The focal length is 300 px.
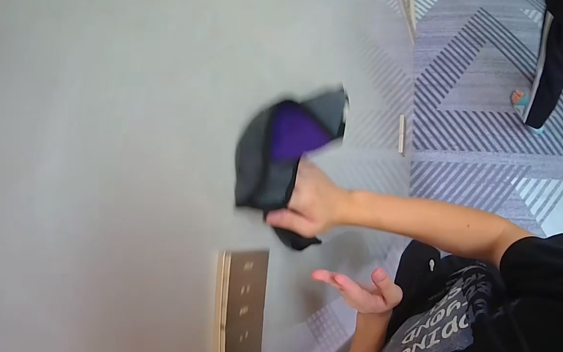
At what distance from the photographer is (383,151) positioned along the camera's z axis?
163.3 cm

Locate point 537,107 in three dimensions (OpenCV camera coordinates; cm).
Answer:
(112.3, -31.6, 93.8)

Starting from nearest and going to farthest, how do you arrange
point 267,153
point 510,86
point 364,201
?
1. point 267,153
2. point 364,201
3. point 510,86

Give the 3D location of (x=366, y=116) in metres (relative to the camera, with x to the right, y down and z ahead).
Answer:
(0.511, -0.364, 1.728)

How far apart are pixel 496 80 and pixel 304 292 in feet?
5.194

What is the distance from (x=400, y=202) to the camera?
38.2cm

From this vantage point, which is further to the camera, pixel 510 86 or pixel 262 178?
pixel 510 86

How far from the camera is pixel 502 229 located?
313 millimetres

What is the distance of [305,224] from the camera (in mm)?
379

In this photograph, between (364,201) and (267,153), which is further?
(364,201)

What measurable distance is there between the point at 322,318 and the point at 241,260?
51.6 centimetres

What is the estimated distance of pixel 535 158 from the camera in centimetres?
113.4

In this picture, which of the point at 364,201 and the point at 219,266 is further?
the point at 364,201

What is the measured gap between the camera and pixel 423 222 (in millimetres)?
367

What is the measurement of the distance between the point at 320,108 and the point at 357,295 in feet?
0.740

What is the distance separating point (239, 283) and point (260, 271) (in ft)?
0.158

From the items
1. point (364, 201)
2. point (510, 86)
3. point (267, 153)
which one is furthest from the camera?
point (510, 86)

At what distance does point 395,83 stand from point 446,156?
55.0cm

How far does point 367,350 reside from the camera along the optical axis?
0.403m

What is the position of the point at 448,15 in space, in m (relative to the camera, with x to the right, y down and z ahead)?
(1.027, -1.046, 1.483)

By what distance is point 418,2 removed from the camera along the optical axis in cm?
167.2

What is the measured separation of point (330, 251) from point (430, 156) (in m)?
1.179

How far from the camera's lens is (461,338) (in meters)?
0.209
